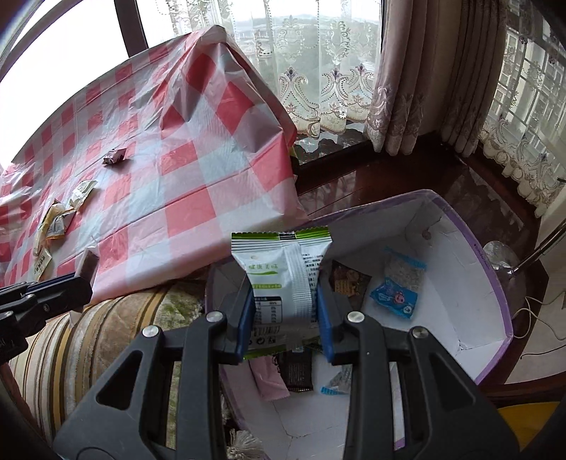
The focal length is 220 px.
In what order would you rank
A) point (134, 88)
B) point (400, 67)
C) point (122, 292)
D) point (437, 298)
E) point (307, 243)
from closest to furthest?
point (307, 243), point (122, 292), point (437, 298), point (134, 88), point (400, 67)

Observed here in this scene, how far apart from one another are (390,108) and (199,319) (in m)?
1.054

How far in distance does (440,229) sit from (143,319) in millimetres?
363

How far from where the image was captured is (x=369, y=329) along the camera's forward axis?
69 mm

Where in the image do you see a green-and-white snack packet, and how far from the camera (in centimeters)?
(283, 269), 10.7 centimeters

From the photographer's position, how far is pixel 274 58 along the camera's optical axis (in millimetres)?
644

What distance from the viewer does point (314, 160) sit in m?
1.047

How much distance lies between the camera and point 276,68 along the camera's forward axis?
2.300 ft

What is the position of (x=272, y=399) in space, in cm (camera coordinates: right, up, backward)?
(-1.6, -20.7, -18.8)

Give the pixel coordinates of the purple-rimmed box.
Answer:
[495,283]

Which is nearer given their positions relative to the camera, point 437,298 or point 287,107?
point 437,298

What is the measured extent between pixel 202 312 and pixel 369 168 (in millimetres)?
1181

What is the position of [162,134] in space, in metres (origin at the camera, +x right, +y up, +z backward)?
(-0.224, 0.153, -0.324)

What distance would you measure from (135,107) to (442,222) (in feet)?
2.119

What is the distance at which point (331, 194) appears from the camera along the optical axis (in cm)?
108.1

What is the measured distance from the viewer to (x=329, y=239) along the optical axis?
0.127 m

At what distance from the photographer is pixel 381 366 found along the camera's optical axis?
0.051 meters

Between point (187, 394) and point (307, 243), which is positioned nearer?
point (187, 394)

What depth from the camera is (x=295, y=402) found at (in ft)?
0.684
